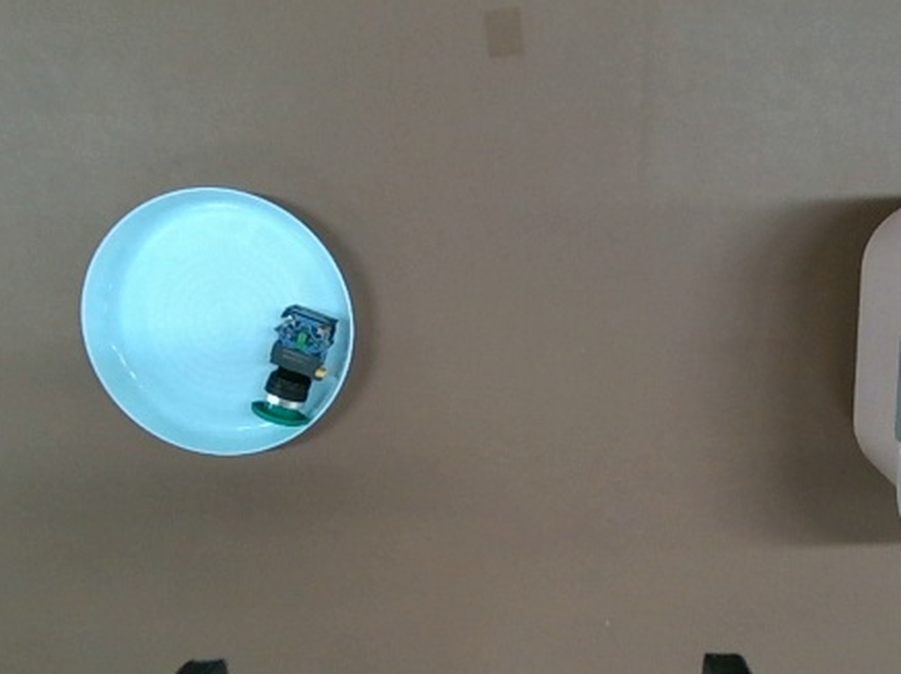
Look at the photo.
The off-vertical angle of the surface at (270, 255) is 89 deg.
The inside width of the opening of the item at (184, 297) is 17 cm.
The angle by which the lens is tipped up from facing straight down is 11 deg.
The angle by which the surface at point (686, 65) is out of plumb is 90 deg.
